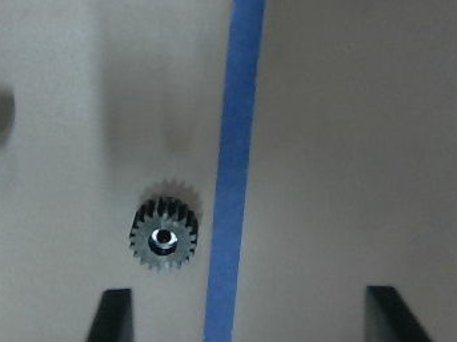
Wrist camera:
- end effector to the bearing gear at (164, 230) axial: 0.04 meters
